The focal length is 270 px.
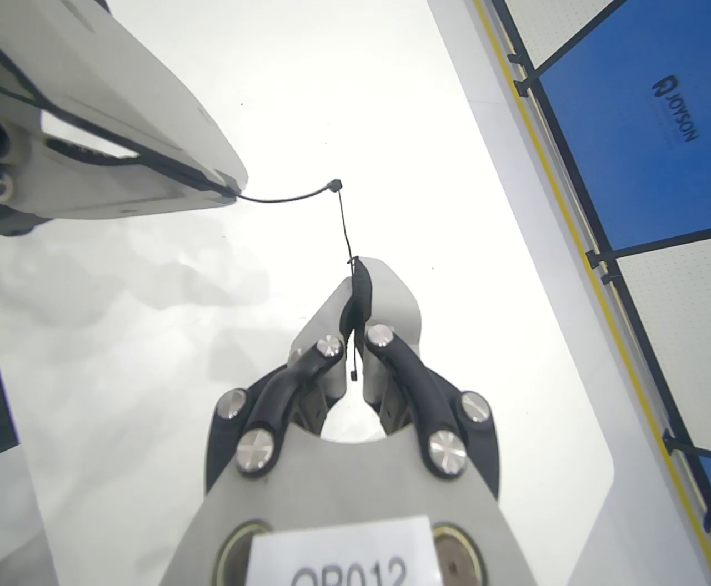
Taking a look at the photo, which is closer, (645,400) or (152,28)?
(152,28)

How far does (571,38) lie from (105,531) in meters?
3.16

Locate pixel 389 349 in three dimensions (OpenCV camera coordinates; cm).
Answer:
(1.1, 2.2, 8.0)

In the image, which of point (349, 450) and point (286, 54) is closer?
point (349, 450)

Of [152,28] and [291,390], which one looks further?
[152,28]

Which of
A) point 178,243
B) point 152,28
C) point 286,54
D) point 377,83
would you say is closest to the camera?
point 178,243

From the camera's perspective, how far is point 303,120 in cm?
28.5

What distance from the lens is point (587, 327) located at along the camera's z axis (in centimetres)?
174.2

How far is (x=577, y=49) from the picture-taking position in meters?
1.90

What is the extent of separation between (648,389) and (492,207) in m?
2.54

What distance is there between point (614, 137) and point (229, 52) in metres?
2.70

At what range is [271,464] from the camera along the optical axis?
56 millimetres

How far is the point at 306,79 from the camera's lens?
300 millimetres

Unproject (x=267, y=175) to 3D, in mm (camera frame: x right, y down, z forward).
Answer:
(-90, -106, 252)

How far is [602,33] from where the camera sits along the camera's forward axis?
1.76 metres

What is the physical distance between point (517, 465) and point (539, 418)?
0.249ft

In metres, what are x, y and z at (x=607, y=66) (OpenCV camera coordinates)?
(1.807, -1.538, 1.792)

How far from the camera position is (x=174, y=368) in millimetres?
184

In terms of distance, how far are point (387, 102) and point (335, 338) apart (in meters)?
0.39

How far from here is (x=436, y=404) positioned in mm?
66

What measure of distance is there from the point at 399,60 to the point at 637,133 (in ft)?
7.91

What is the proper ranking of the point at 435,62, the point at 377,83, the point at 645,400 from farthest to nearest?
the point at 645,400 > the point at 435,62 > the point at 377,83

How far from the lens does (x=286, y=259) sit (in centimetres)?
24.1
